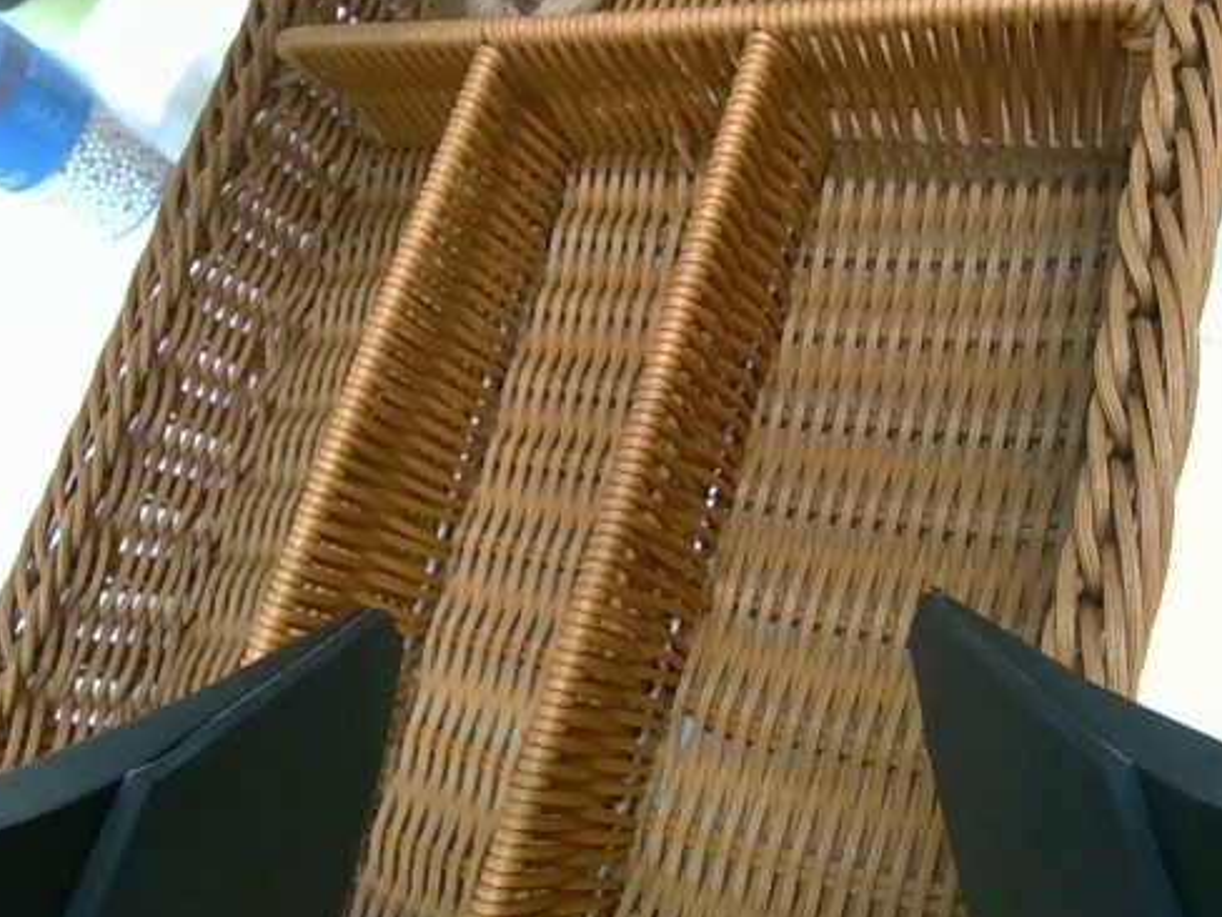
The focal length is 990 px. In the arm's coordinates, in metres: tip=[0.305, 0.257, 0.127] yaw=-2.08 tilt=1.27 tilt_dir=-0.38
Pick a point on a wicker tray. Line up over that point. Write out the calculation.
Wicker tray: pixel (567, 437)
Spot straight below the gripper: (834, 713)
Error right in the picture ~ -0.070 m
Error up in the picture ~ 0.083 m
Picture right, in the arm's axes = (cos(yaw), sin(yaw)) = (cos(-2.08), sin(-2.08)) = (-0.487, -0.873)
Picture up, in the arm's axes = (-sin(yaw), cos(yaw)) = (0.873, -0.487)
Move = error right * picture right + error up * picture up = -0.070 * (-0.487, -0.873) + 0.083 * (0.873, -0.487) = (0.107, 0.021) m
New position = tip + move = (0.305, 0.257) + (0.107, 0.021) = (0.412, 0.278) m
Length of the move = sqrt(0.107**2 + 0.021**2) = 0.109 m
Already lined up (within 0.02 m)? 0.109 >= 0.02, so no
